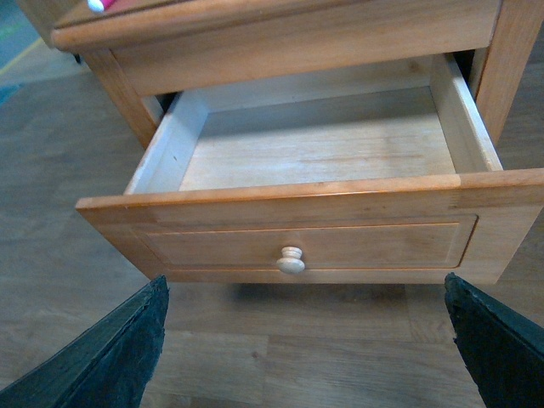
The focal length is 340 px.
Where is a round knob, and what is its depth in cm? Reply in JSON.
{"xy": [290, 263], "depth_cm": 28.7}
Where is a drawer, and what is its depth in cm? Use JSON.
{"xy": [363, 167], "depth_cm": 39.8}
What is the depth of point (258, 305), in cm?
64.7
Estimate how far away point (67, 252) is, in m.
0.863
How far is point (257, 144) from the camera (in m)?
0.473
